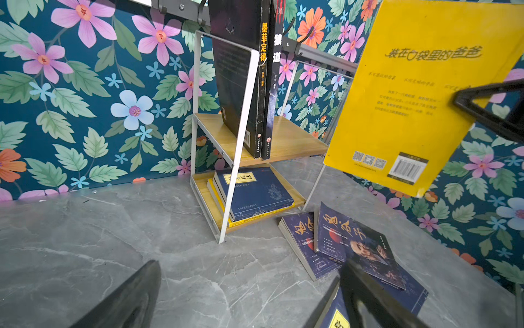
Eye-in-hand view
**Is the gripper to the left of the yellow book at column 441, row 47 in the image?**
yes

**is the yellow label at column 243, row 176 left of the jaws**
yes

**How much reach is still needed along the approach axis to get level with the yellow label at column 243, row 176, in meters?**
approx. 0.366m

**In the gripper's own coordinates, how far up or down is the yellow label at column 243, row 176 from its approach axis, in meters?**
0.158m down

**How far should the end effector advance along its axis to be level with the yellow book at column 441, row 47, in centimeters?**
approx. 17.8cm

